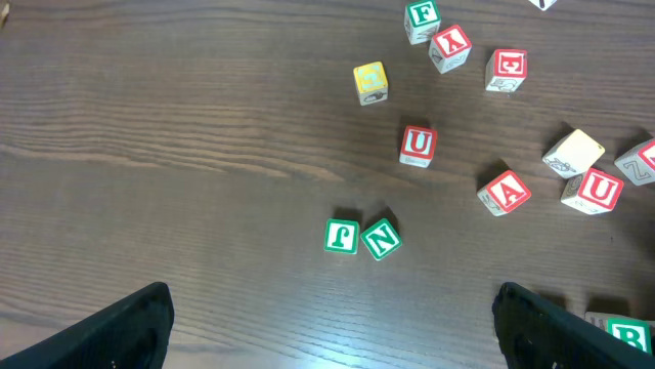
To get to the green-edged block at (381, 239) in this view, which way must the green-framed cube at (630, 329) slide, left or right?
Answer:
left
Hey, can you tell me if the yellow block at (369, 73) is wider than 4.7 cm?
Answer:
nope
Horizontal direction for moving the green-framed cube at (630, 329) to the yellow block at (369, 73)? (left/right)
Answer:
left
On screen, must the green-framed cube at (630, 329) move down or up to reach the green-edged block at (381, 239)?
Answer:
up
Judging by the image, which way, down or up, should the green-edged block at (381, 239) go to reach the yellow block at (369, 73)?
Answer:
up
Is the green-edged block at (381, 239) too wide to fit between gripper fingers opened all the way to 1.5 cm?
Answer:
yep
